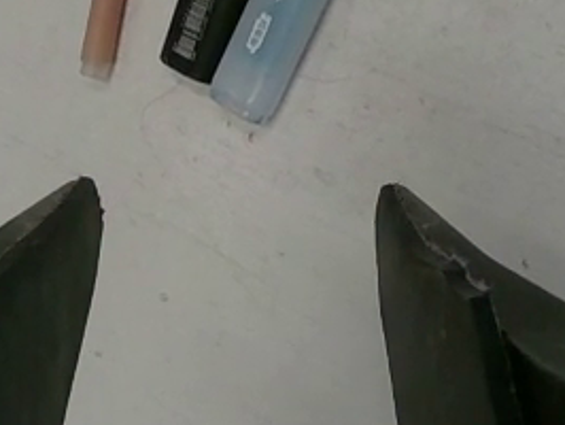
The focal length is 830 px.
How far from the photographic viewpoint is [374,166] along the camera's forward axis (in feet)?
0.831

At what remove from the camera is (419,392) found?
0.375 ft

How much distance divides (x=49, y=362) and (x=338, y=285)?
149mm

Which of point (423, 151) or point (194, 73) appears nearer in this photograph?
point (423, 151)

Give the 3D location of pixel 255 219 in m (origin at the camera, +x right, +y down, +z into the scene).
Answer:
(-0.009, 0.002, 0.275)

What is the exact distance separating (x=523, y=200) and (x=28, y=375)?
15.8 centimetres

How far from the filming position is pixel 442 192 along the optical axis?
0.800 ft

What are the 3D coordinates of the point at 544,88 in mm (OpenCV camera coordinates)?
(72, -34, 227)

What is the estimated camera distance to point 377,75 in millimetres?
251

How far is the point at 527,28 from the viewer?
0.228 meters

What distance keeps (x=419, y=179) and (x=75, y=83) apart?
5.56 inches

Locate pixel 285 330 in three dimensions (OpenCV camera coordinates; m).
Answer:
(0.001, 0.037, 0.272)

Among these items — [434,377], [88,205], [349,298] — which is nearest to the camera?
[434,377]

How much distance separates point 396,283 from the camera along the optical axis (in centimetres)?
13.0

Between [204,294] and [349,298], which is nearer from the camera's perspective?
[349,298]

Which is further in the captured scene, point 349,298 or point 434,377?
point 349,298

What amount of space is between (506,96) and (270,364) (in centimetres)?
11.3

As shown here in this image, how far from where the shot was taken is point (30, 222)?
122 millimetres

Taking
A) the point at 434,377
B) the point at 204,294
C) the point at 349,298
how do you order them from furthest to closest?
the point at 204,294
the point at 349,298
the point at 434,377

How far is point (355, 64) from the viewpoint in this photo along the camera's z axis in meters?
0.254

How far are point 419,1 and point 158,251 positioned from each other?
0.126 meters

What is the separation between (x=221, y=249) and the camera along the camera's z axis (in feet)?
0.927

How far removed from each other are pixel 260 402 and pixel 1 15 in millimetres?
184
